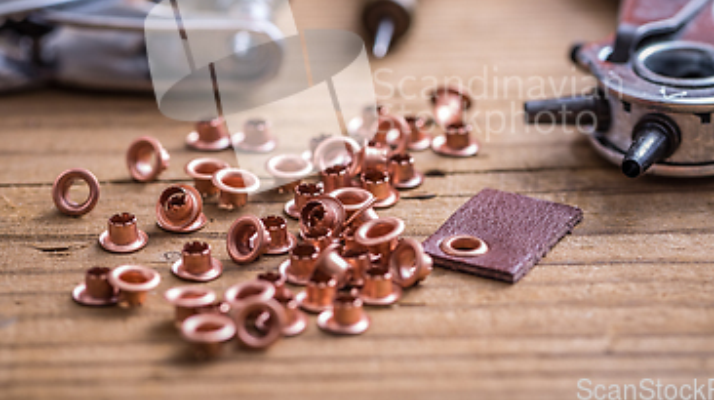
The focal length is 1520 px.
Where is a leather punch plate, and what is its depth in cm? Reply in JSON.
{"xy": [500, 235], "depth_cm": 24.6}
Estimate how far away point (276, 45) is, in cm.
28.5
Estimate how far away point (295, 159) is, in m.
0.270
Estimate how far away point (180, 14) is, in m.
0.287
